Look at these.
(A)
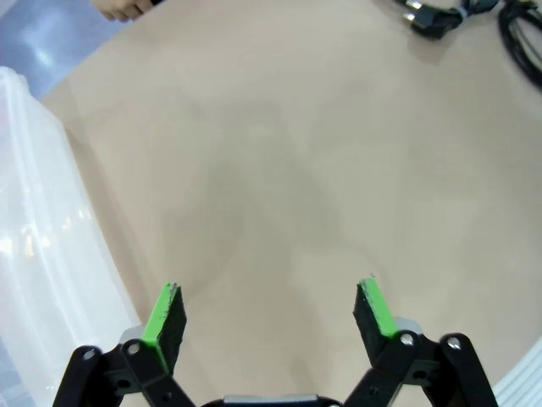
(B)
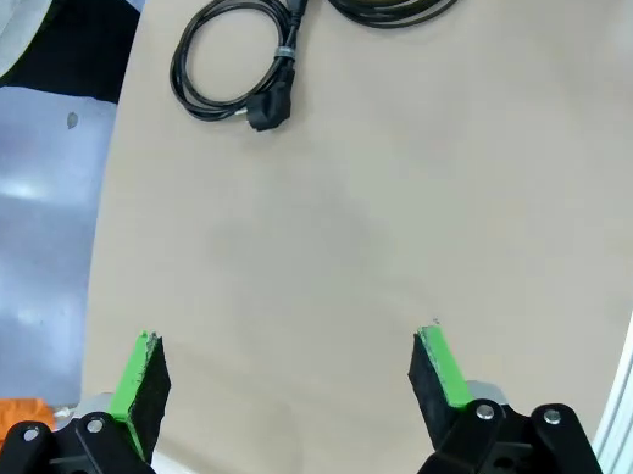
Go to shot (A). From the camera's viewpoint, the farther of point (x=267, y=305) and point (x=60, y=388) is point (x=267, y=305).
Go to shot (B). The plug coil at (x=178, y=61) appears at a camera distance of 18 in.
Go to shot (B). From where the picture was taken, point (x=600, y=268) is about 13 in away.
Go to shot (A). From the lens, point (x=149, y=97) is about 12 in away.
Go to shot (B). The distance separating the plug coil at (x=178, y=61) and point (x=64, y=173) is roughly 64 in.
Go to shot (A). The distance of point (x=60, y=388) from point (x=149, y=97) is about 12 in.
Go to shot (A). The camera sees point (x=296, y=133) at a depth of 12 in.
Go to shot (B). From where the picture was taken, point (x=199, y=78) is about 18 in away.
